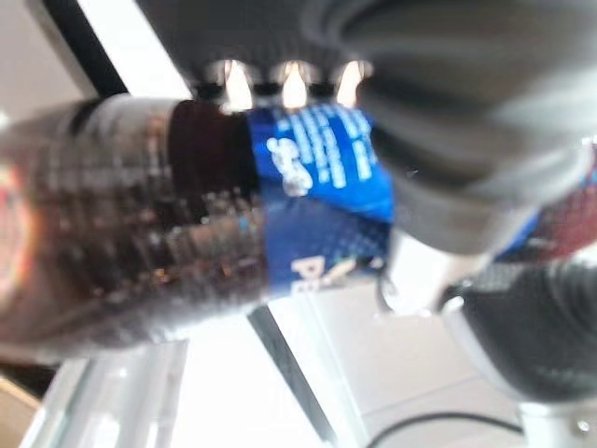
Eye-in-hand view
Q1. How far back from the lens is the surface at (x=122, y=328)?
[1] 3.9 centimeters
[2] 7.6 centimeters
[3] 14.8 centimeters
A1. 2

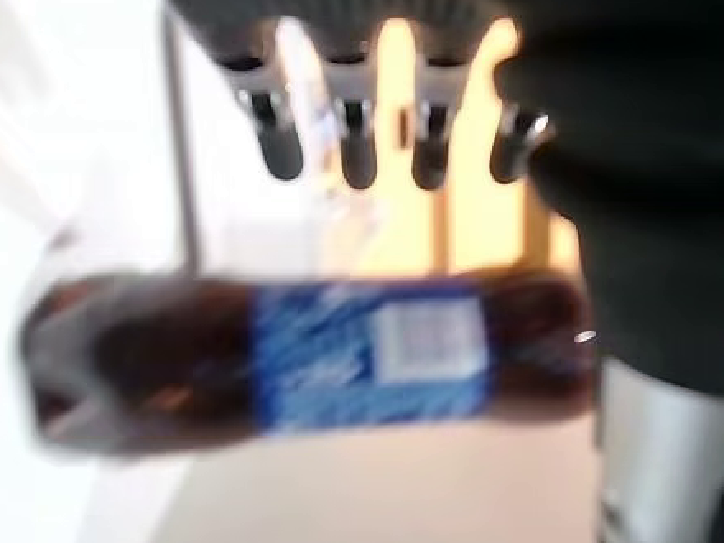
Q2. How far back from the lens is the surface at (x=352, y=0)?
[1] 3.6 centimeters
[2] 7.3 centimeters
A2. 2

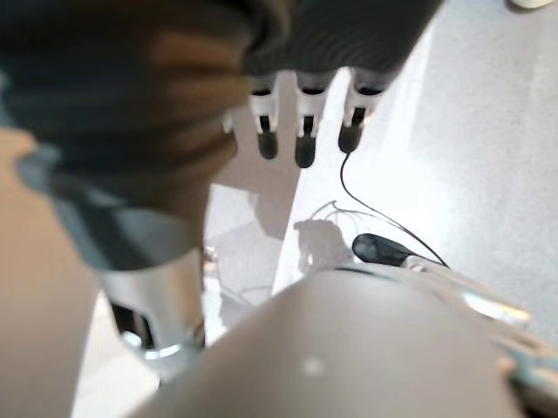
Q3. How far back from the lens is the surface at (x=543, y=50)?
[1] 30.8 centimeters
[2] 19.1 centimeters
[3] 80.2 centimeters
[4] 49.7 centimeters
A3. 4

